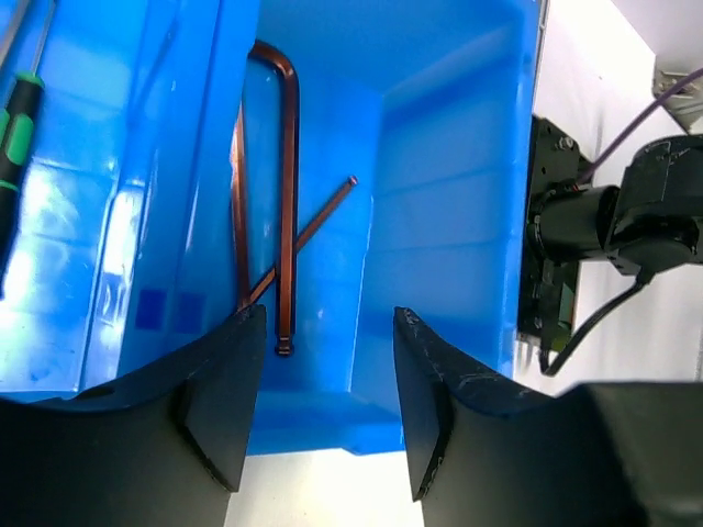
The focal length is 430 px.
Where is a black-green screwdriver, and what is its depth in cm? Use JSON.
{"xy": [18, 118], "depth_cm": 17.8}
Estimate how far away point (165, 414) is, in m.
0.07
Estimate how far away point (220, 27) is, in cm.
12.5
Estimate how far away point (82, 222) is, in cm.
19.9
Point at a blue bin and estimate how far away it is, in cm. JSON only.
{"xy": [415, 87], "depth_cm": 27.3}
